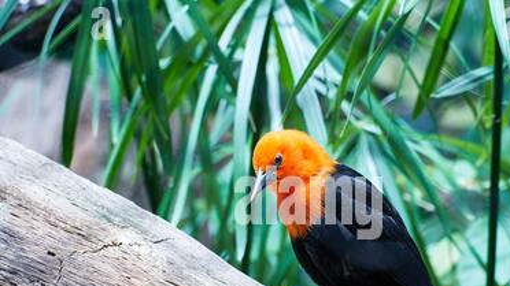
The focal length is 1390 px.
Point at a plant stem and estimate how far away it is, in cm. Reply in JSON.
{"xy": [494, 200], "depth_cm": 127.0}
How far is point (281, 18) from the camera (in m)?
1.267
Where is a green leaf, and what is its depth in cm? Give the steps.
Location: (379, 58)
Edge pixels: (347, 119), (416, 2)
Size in the image = sqrt((416 - 347)^2 + (119 - 2)^2) = 136 px
True size: about 11.2 cm
Depth = focal length * true size / size in the image = 1390 * 11.2 / 136 = 114.5 cm
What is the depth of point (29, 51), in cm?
151.3
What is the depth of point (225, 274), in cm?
106.9
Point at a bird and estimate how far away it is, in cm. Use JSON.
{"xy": [340, 236], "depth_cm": 116.8}
